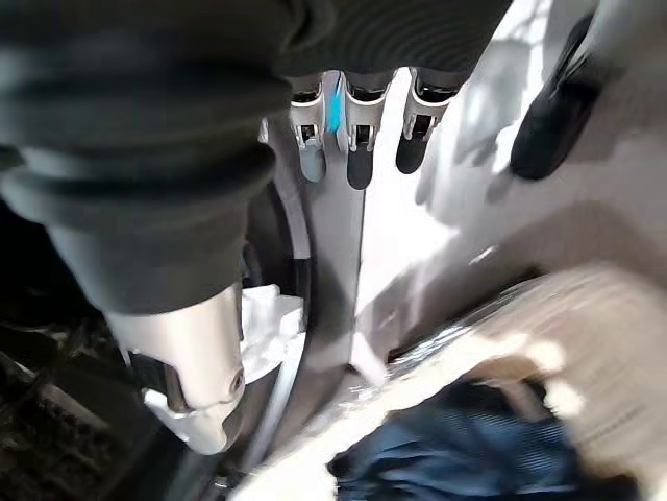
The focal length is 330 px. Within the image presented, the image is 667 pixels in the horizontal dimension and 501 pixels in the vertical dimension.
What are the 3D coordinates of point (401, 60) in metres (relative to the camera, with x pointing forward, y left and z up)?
(0.077, -0.020, 0.048)

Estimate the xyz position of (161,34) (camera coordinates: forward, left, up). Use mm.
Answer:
(41, 19, 29)

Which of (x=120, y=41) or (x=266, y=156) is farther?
(x=266, y=156)

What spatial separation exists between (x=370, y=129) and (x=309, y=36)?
3.92 inches

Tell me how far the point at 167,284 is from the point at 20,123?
0.034m

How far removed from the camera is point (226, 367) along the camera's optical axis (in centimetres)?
9.0

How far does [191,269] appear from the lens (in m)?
0.067

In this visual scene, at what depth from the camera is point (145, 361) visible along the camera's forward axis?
82mm

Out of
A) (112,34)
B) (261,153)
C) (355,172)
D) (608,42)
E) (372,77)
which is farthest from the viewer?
(608,42)

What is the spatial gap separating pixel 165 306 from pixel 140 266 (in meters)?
0.011

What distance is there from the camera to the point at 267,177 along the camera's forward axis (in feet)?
0.215

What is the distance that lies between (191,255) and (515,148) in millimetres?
561

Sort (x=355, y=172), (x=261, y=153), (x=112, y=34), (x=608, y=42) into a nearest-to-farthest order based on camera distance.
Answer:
(x=112, y=34), (x=261, y=153), (x=355, y=172), (x=608, y=42)

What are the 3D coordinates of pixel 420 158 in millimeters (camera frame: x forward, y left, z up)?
(173, -54, 57)

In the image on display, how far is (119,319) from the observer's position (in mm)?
73

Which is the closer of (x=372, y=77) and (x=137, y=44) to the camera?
(x=137, y=44)

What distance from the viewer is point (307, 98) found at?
0.138 m

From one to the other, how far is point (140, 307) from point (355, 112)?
0.120 metres

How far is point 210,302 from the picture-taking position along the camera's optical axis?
0.246 feet

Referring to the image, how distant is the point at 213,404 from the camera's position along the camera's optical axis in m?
0.095

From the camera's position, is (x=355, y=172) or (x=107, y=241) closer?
(x=107, y=241)

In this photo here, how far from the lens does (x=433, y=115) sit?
137 millimetres

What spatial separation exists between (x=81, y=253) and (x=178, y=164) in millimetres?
26
